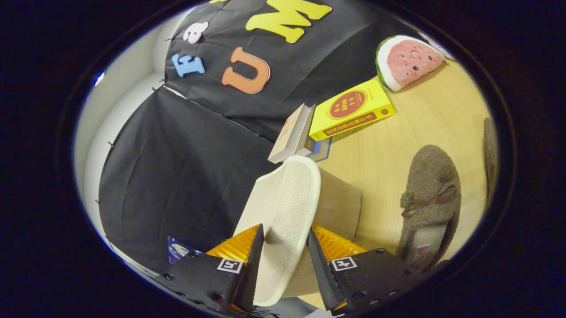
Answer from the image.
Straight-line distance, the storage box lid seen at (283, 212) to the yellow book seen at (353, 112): 13 inches.
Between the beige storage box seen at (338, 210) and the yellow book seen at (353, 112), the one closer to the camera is the beige storage box.
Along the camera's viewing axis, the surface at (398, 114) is 10 inches out.
